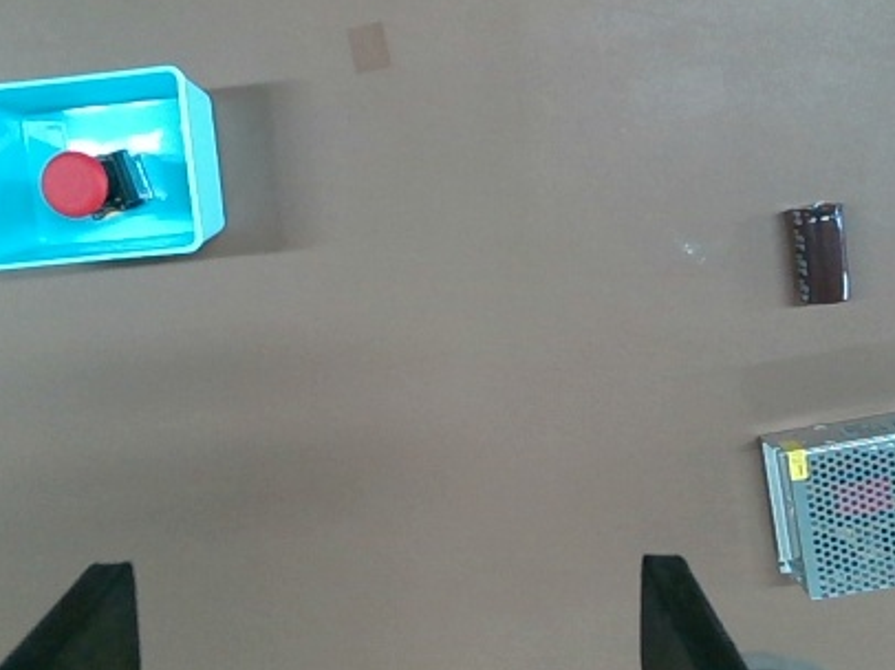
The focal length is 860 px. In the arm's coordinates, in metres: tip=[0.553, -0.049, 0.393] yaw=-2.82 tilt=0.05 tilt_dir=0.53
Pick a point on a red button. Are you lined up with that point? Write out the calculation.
Red button: pixel (76, 179)
Spot straight below the gripper: (465, 289)
Offset right in the image ≈ -0.221 m
Offset up in the image ≈ 0.078 m
Image right, in the arm's axes = (cos(yaw), sin(yaw)) = (cos(-2.82), sin(-2.82)) = (-0.949, -0.316)
Image up, in the arm's axes = (-sin(yaw), cos(yaw)) = (0.316, -0.949)
Move = offset right × image right + offset up × image up = -0.221 × (-0.949, -0.316) + 0.078 × (0.316, -0.949) = (0.234, -0.004) m
Target = tip + move = (0.553, -0.049) + (0.234, -0.004) = (0.787, -0.053) m
Length of the move = √(0.234² + (-0.004)²) = 0.234 m
Lined up (within 0.02 m)? 0.234 ≥ 0.02, so no
